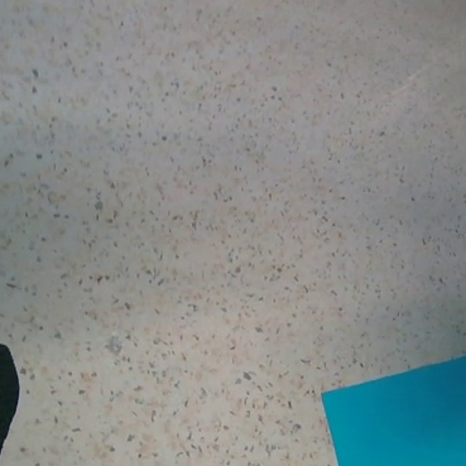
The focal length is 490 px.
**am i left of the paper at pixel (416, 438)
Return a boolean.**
true

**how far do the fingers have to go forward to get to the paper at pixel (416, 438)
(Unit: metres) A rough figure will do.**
0.13 m or so.

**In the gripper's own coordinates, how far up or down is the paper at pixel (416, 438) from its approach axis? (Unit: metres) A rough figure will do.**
It's 0.20 m down in the gripper's frame.

